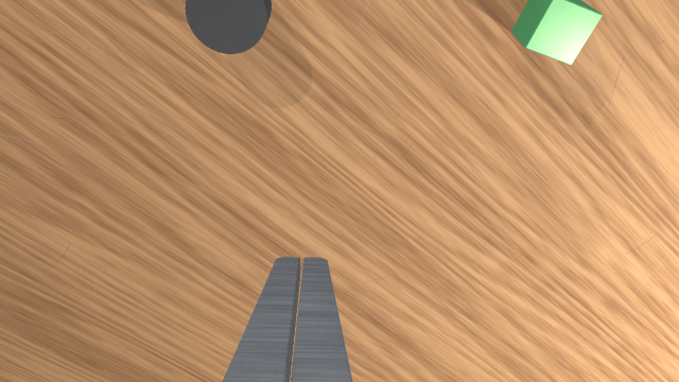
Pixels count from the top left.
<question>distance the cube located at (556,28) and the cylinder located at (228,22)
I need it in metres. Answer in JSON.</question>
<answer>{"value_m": 0.157}</answer>
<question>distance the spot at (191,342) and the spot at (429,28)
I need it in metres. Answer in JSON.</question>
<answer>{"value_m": 0.296}</answer>
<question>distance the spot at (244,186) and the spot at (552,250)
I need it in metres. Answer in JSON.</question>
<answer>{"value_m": 0.212}</answer>
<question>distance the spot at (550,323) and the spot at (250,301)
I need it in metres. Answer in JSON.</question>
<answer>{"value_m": 0.227}</answer>
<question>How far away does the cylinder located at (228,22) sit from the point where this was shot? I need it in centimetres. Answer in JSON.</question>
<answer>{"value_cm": 25.6}</answer>
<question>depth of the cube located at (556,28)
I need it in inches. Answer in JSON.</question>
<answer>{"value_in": 9.9}</answer>
